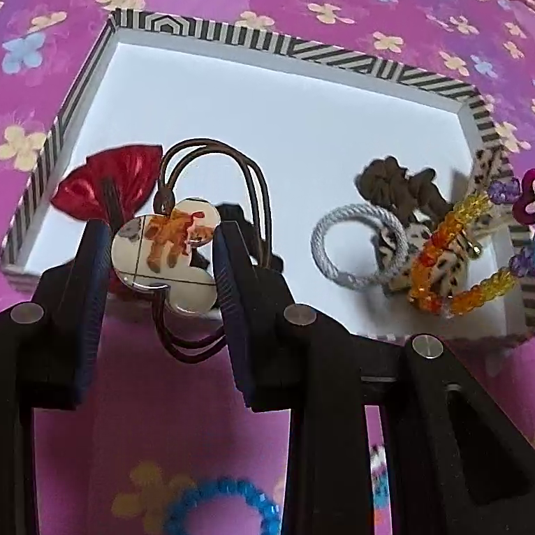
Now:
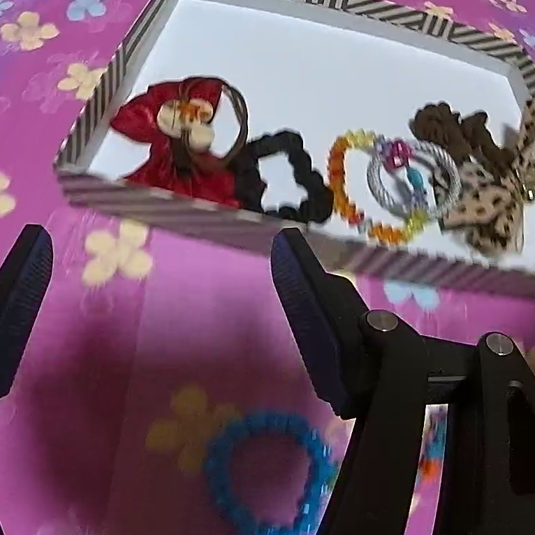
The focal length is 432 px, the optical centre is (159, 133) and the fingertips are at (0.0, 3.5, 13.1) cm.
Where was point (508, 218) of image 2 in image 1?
[452, 282]
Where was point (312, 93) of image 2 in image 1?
[258, 145]
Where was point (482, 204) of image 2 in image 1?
[427, 268]
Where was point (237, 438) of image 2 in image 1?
[192, 503]
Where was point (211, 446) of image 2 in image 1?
[170, 510]
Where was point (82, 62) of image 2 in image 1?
[18, 124]
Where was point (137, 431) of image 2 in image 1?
[103, 503]
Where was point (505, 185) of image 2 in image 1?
[451, 248]
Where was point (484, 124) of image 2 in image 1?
[432, 180]
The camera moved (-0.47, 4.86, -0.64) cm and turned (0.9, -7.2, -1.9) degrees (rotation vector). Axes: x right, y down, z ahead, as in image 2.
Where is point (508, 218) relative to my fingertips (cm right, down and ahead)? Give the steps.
Same point in image 1: (452, 282)
Lens distortion: too large to triangulate
Estimated depth ~ 18.6 cm
Right of the camera ~ 20.3 cm
Down from the camera ~ 5.0 cm
From the fingertips = (right, down, depth) - fingertips = (20.3, 5.0, 18.6) - (0.0, 3.5, 13.1) = (20.3, 1.5, 5.5) cm
Between the fingers? no
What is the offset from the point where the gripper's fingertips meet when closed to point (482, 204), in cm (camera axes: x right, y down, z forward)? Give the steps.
Same point in image 1: (427, 268)
Lens distortion: too large to triangulate
Estimated depth ~ 20.0 cm
Right of the camera ~ 19.1 cm
Down from the camera ~ 4.2 cm
From the fingertips = (right, down, depth) - fingertips = (19.1, 4.2, 20.0) - (0.0, 3.5, 13.1) = (19.1, 0.7, 6.9) cm
Between the fingers? no
